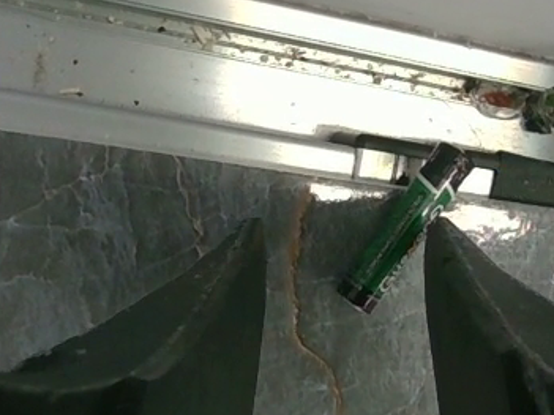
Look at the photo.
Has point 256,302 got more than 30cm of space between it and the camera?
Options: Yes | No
No
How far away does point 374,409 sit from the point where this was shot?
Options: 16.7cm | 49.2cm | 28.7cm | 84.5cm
16.7cm
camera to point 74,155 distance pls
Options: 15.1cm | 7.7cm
15.1cm
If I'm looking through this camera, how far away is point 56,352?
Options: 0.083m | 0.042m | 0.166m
0.083m
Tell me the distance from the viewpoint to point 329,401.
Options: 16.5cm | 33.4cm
16.5cm
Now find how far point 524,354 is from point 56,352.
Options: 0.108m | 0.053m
0.053m
